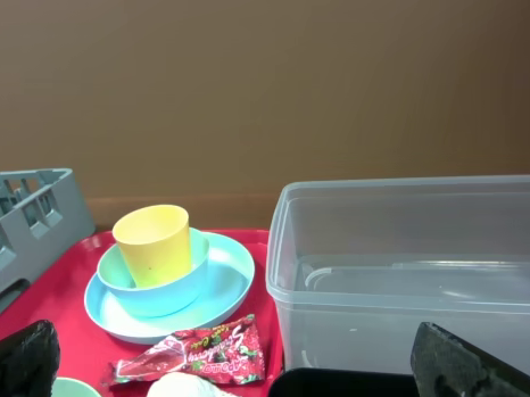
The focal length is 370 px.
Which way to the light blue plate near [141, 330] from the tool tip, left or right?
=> Left
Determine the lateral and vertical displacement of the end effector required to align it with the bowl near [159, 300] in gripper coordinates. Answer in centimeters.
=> 7.2 centimetres to the left and 15.5 centimetres down
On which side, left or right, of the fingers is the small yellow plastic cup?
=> Left
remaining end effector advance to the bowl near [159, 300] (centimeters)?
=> 20.5 centimetres
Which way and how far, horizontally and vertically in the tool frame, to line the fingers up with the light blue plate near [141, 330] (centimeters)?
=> 9.0 centimetres to the left and 18.2 centimetres down
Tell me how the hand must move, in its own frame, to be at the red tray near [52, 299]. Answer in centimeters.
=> 21.0 centimetres to the left, 20.3 centimetres down and 26.3 centimetres forward
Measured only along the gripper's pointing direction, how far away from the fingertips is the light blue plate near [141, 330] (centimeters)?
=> 19.5 centimetres
